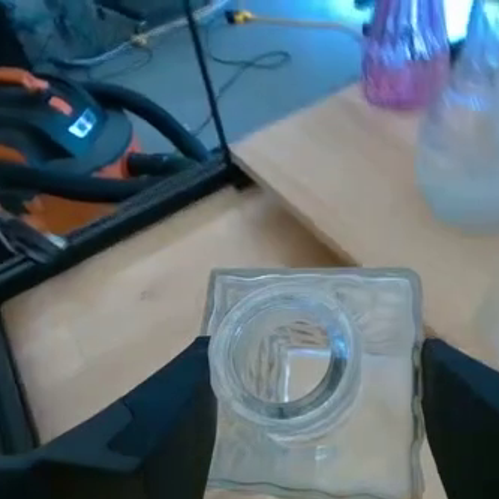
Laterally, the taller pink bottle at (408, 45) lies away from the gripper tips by 9 cm right.
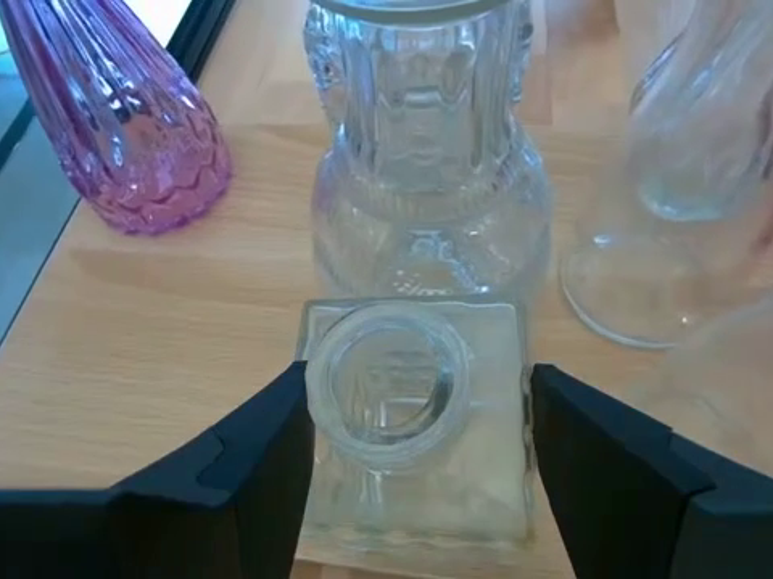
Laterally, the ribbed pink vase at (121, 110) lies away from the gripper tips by 10 cm left.
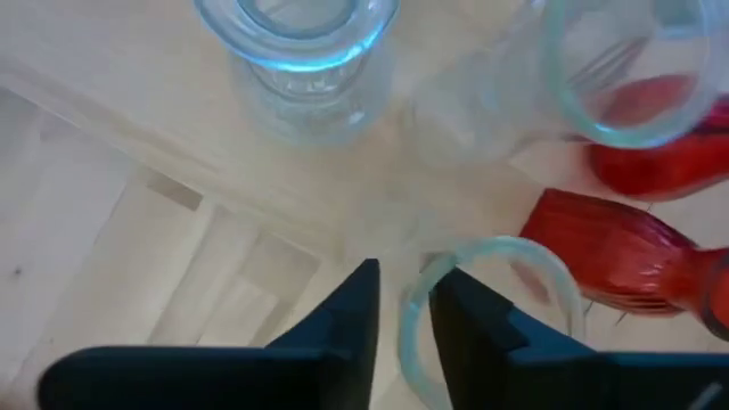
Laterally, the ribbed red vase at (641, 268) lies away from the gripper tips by 11 cm right.
